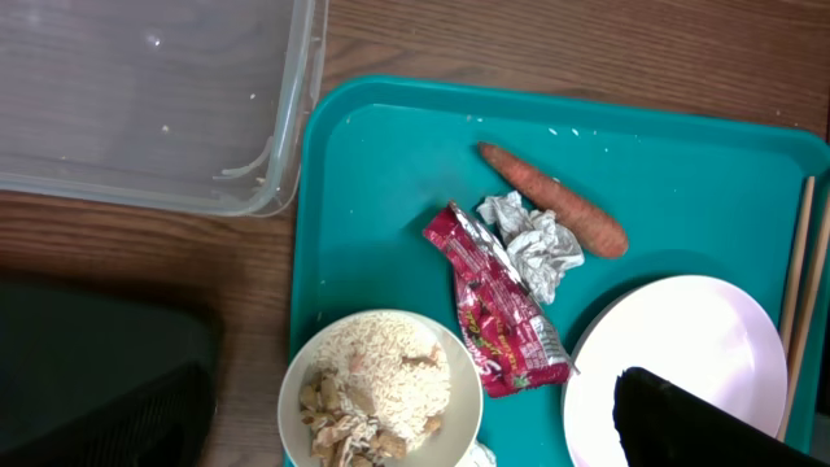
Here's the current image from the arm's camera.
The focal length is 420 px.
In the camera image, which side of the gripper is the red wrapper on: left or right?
Right

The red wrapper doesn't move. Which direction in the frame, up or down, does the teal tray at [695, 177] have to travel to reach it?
Down

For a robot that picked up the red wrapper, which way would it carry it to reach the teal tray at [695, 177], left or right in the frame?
Right

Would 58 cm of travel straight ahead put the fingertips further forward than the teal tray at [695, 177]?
Yes

